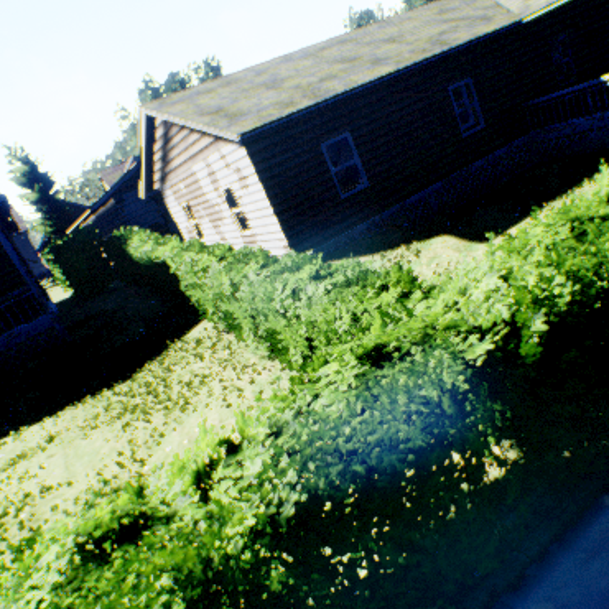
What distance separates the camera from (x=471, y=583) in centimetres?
417

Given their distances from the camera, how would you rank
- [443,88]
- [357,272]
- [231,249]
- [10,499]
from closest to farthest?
1. [357,272]
2. [10,499]
3. [231,249]
4. [443,88]

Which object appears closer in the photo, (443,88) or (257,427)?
(257,427)

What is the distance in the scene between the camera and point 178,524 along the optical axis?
3224mm

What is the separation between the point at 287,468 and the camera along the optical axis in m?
3.35

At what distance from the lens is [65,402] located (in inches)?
490

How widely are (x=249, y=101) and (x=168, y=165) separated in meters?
6.30

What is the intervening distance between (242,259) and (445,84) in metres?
9.24

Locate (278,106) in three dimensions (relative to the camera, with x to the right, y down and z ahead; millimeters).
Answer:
(-586, -4976, 13680)

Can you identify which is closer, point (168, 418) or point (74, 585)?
point (74, 585)

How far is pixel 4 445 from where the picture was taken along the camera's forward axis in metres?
11.1

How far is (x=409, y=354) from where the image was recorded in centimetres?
448

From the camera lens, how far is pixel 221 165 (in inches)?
619

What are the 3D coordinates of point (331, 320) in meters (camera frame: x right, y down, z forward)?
(0.41, 0.23, 7.49)

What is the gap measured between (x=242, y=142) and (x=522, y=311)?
10916 millimetres

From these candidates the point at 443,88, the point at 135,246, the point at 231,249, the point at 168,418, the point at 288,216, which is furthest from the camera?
the point at 135,246

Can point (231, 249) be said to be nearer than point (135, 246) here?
Yes

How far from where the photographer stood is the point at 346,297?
293 inches

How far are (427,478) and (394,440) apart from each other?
394 mm

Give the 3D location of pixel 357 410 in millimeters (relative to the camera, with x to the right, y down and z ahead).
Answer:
(400, 777, 3780)

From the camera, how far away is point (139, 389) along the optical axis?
1155cm

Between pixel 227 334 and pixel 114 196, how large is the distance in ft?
56.0

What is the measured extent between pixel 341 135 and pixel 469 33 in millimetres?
5157
